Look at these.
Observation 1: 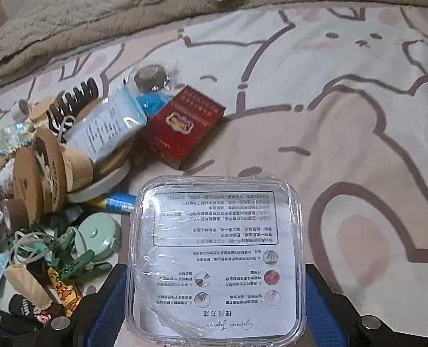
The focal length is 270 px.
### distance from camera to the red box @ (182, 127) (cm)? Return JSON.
{"result_cm": 28.8}

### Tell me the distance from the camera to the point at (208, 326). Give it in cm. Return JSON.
{"result_cm": 9.8}

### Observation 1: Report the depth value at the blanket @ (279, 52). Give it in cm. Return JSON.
{"result_cm": 38.6}

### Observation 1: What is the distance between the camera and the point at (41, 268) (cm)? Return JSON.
{"result_cm": 22.6}

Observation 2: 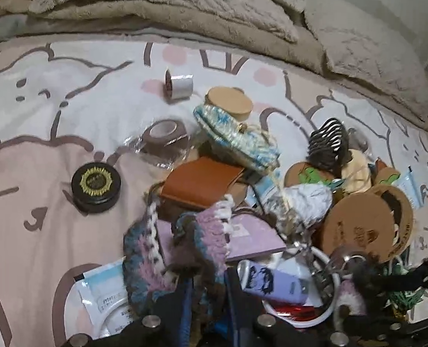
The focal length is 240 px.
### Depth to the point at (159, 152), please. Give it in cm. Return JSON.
{"result_cm": 23.7}

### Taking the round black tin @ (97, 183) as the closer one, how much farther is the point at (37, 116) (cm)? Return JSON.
{"result_cm": 3.5}

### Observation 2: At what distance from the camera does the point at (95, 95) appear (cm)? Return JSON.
{"result_cm": 28.5}

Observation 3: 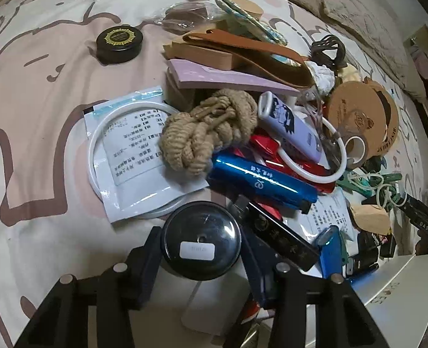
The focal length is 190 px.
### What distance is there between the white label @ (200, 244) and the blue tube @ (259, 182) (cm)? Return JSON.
{"result_cm": 5.5}

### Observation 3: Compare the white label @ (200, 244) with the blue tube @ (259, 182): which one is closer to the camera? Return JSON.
{"result": "white label"}

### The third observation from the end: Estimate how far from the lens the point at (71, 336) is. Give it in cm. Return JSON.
{"result_cm": 6.2}

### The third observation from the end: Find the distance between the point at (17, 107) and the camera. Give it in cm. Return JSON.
{"result_cm": 45.2}

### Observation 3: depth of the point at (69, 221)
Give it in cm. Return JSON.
{"result_cm": 9.7}

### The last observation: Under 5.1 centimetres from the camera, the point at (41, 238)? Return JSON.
{"result": false}

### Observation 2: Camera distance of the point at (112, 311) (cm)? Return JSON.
{"result_cm": 14.3}

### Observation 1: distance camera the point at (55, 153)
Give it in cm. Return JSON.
{"result_cm": 24.7}

